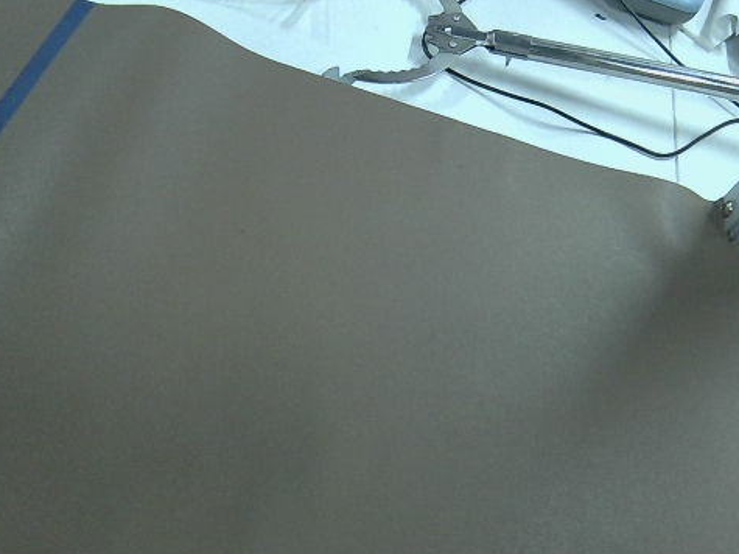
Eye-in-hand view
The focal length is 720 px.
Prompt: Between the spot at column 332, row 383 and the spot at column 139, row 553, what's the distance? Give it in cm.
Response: That's roughly 9.7 centimeters.

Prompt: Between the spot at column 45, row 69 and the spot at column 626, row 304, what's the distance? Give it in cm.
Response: That's roughly 31.2 centimeters.

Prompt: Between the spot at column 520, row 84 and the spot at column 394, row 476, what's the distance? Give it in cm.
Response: That's roughly 41.6 centimeters.

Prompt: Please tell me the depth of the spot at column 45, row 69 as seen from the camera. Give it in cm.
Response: Around 36.3 centimeters.

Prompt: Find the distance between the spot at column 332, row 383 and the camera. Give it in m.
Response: The camera is 0.307 meters from the spot at column 332, row 383.

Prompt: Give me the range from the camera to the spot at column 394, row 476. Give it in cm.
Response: Approximately 29.0 centimeters.

